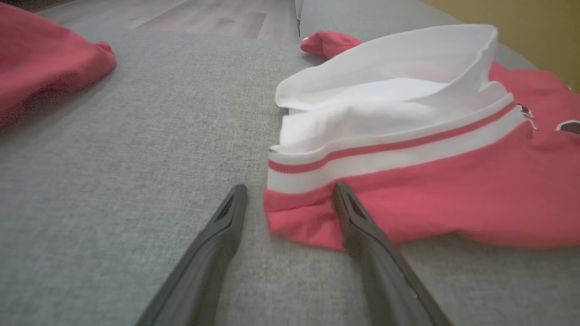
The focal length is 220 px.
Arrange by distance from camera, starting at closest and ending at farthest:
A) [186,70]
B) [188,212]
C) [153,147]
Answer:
1. [188,212]
2. [153,147]
3. [186,70]

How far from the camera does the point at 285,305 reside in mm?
73

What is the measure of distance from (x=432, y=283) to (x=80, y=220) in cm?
13.7

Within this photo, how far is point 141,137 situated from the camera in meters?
0.113

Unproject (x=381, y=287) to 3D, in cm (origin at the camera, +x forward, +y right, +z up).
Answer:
(6.3, 2.6, -3.3)

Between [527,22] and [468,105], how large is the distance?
2.856 ft

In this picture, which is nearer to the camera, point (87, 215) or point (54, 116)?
point (87, 215)

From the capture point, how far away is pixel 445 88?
0.346 ft

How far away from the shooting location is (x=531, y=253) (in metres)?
0.095

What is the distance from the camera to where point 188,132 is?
0.120 m

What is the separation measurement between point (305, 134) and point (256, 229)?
4.3 cm

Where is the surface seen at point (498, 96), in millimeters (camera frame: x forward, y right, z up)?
(115, 112, 41)

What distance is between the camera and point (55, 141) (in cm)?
10.6

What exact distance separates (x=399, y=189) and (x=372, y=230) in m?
0.036

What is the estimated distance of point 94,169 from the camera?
0.098 m

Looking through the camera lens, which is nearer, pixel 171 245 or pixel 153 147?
pixel 171 245

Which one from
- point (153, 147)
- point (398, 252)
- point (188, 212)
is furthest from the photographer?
point (153, 147)

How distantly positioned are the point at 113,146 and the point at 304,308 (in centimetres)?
11.5

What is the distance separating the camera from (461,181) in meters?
0.104

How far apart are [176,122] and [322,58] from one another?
15.7 cm

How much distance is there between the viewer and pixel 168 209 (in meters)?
0.089

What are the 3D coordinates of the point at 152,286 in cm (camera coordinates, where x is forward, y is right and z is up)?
(7.2, -4.6, -3.8)

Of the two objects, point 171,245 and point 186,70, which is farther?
point 186,70
